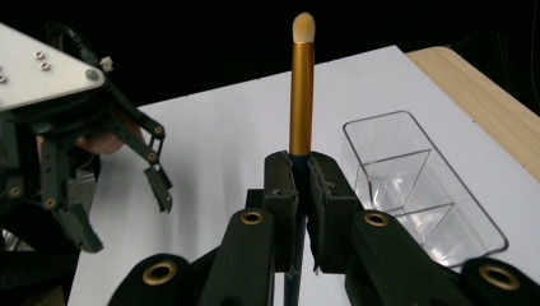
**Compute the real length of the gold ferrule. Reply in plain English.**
I'd say 3.6 cm.

